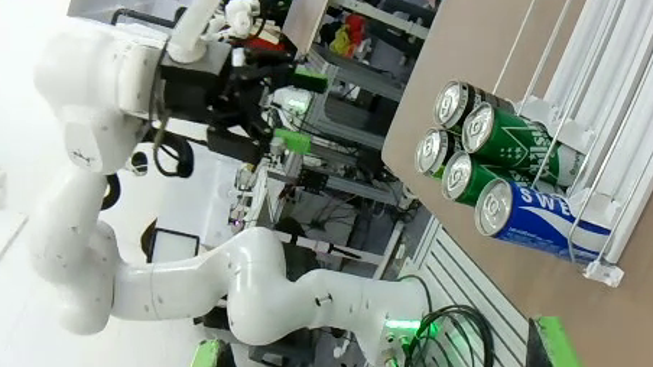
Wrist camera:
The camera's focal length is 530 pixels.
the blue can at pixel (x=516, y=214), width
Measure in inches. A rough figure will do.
2 inches.
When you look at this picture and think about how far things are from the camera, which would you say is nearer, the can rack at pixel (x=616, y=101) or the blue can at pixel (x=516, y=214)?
The blue can.
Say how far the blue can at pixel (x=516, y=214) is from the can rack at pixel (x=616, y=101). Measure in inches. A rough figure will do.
8 inches.
